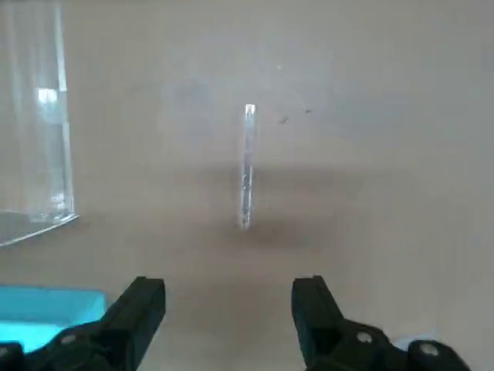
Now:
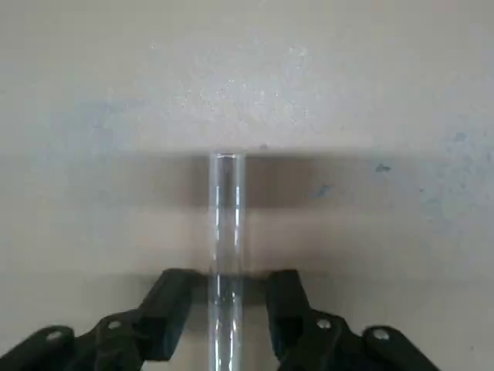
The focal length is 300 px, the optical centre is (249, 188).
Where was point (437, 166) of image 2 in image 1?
[326, 111]
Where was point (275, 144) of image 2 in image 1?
[268, 102]
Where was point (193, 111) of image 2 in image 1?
[239, 89]
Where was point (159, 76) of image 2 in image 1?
[227, 76]
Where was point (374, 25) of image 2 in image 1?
[304, 60]
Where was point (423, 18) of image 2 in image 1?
[320, 58]
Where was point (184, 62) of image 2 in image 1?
[236, 71]
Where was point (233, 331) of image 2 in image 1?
[251, 174]
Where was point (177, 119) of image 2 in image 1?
[233, 92]
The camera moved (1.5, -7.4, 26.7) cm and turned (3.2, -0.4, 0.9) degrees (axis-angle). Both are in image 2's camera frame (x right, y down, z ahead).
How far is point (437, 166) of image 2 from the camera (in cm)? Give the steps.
Same point in image 1: (326, 111)
Lens distortion: small
Corrected for the turn = (326, 111) rotated by (-3.2, 0.4, -0.9) degrees = (326, 127)
Shift in x = 326 - 437 = -111 px
Pixels from centre = 326 - 249 = 77 px
Depth = (focal length × move right - pixels from centre × move ahead) / shift = (300 × 1.5 - 77 × 26.7) / (-111) = (450 - 2055.9) / (-111) = -1605.9 / (-111) = 14.5 cm
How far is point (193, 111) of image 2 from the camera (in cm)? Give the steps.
Same point in image 1: (239, 89)
Lens distortion: small
Corrected for the turn = (239, 89) rotated by (-3.2, 0.4, -0.9) degrees = (240, 107)
Shift in x = 240 - 193 = 47 px
Pixels from centre = 240 - 249 = -9 px
Depth = (focal length × move right - pixels from centre × move ahead) / shift = (300 × 1.5 - (-9) × 26.7) / 47 = (450 - (-240.3)) / 47 = 690.3 / 47 = 14.7 cm
